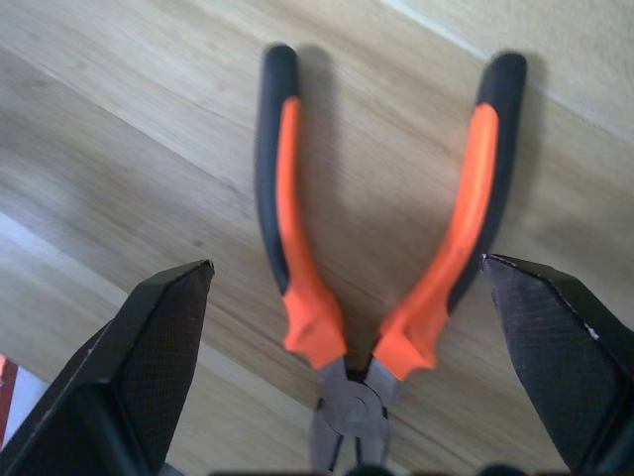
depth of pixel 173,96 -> About 14.2 centimeters.
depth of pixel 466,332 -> About 13.8 centimeters.
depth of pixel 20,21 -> About 14.4 centimeters.
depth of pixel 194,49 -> About 13.9 centimeters.
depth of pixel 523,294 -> About 8.4 centimeters.
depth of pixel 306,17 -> About 13.4 centimeters.
